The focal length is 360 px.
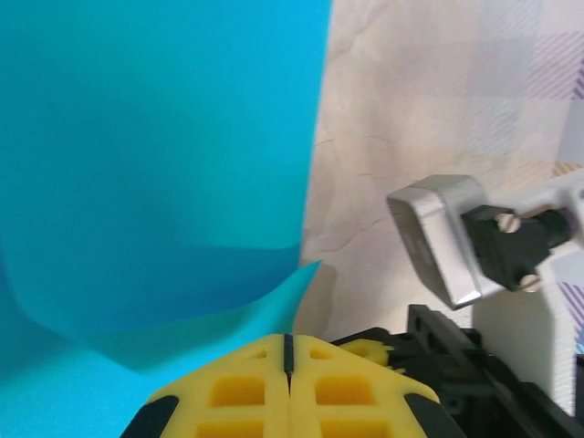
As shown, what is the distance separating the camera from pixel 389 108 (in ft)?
0.54

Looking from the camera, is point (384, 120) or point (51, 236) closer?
point (51, 236)

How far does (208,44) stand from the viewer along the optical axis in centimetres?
9.5

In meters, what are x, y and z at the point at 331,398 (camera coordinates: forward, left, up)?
(0.072, -0.009, -0.036)

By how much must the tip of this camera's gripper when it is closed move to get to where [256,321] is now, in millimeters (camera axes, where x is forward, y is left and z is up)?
(41, 12, -3)

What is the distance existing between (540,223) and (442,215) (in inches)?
1.07

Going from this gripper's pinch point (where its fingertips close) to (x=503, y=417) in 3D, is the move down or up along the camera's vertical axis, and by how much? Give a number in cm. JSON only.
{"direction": "down", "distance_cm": 2.6}

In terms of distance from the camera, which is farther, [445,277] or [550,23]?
[550,23]

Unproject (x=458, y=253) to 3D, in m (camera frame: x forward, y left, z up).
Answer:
(0.111, -0.054, -0.010)

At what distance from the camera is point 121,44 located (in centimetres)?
8.1

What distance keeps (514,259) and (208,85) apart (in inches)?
3.94

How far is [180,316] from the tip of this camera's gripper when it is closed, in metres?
0.04

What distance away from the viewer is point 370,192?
0.17 metres

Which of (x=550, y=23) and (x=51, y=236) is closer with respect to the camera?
(x=51, y=236)

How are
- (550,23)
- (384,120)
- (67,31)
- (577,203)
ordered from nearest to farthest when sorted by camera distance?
(67,31) → (577,203) → (384,120) → (550,23)

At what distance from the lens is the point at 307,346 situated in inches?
3.23

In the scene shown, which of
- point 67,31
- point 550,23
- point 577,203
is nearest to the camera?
point 67,31

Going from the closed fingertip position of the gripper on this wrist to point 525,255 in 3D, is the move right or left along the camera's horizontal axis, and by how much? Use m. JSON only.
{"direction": "right", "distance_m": 0.068}

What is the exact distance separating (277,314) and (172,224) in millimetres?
60

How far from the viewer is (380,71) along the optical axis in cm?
15.3

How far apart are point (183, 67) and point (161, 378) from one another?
0.298 ft

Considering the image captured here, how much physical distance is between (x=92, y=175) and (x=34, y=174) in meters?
0.01

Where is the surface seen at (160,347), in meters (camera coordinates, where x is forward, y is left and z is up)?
(0.108, 0.038, -0.038)

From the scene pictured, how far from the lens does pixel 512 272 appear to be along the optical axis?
103mm

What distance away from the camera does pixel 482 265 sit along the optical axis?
110 millimetres

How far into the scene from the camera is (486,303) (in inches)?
5.36

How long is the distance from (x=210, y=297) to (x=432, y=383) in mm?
76
